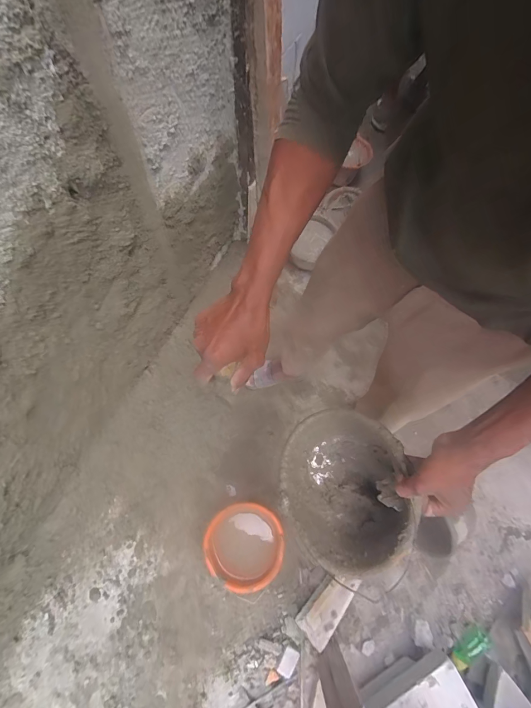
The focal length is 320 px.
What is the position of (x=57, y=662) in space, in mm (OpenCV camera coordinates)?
(-690, 1026, 1065)

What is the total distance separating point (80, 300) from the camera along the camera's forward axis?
0.78 m

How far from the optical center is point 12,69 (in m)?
0.45

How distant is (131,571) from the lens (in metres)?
1.14

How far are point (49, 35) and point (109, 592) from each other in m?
1.47

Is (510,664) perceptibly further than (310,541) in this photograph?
Yes

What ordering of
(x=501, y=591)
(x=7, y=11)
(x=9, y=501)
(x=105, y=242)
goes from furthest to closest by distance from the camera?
(x=501, y=591), (x=9, y=501), (x=105, y=242), (x=7, y=11)

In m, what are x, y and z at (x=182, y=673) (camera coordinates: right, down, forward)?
(-0.277, 1.067, 1.071)

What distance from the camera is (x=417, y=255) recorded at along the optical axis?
0.42m

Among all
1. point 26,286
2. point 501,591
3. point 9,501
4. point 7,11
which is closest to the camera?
point 7,11

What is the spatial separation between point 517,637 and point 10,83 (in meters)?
1.89

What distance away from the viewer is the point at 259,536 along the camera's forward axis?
1.05 m

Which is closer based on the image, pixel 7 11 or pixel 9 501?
pixel 7 11

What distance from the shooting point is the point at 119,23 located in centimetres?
55.6

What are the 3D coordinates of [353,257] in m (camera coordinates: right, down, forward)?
(0.161, -0.178, 0.588)

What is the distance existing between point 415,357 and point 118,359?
89.5 cm

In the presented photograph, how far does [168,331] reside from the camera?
1319 millimetres

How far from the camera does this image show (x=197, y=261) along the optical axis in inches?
50.26

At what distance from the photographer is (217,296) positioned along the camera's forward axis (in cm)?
154.0

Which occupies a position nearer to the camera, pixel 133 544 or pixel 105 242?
pixel 105 242

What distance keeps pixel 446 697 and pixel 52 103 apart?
5.690 feet

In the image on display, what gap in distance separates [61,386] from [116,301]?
26.9cm

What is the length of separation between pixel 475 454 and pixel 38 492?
1.20 metres
